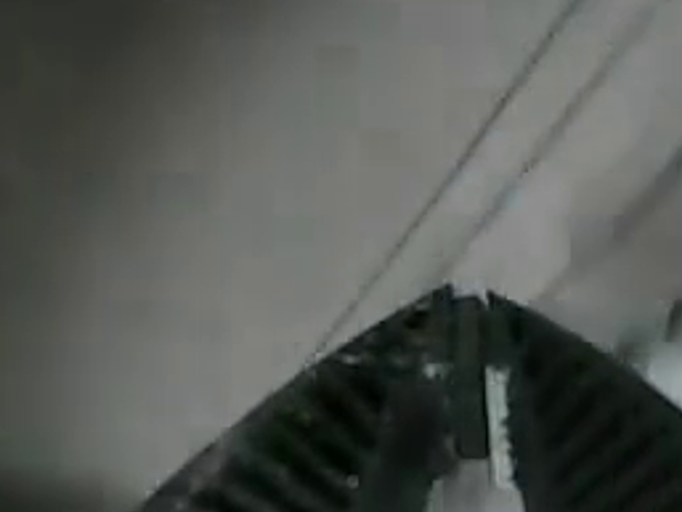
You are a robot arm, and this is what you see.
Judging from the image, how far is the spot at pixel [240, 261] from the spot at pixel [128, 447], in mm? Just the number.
35
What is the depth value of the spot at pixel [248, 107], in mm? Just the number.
163
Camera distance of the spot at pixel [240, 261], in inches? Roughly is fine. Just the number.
7
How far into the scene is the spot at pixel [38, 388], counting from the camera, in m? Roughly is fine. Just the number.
0.18
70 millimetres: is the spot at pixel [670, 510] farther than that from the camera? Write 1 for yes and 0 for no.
1
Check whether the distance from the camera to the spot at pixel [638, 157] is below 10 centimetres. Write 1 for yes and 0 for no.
0
